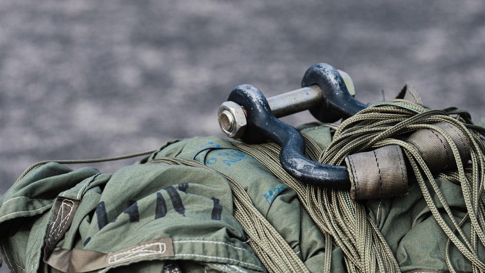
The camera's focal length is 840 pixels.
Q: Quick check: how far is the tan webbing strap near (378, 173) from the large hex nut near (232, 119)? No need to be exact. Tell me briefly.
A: Roughly 13cm.
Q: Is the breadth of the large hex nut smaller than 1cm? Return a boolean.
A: false
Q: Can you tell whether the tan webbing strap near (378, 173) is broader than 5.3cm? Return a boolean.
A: false
